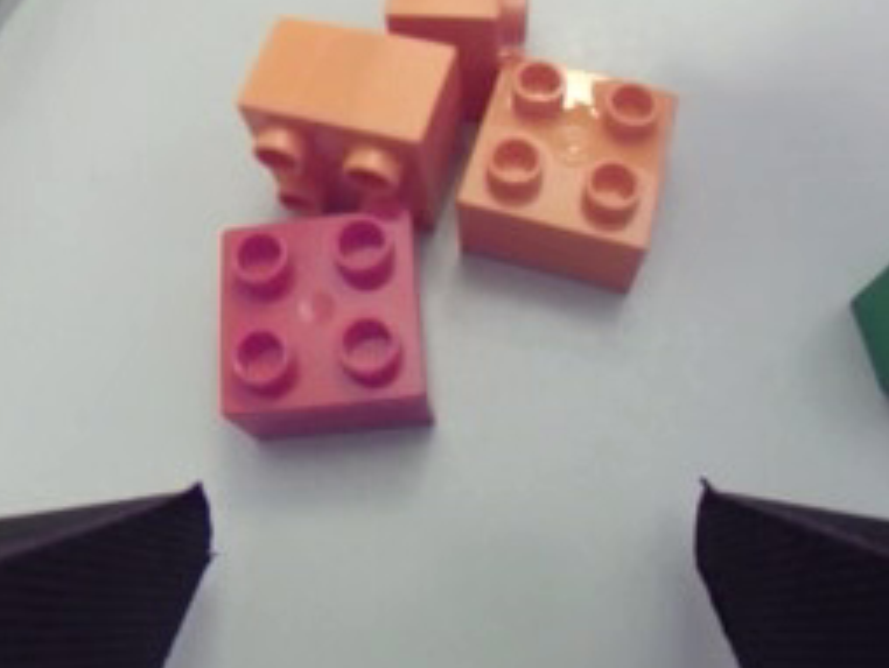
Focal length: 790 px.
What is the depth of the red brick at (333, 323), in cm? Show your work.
Actual size ≈ 3.0 cm
Edge pixels: (221, 334), (417, 316)
Size in the image = √((417 − 221)² + (334 − 316)²) = 197 px
Depth = focal length × actual size / size in the image = 790 × 3.0 / 197 = 12.0 cm
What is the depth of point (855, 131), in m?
0.149
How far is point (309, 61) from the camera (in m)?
0.122
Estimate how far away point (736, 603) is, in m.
0.091
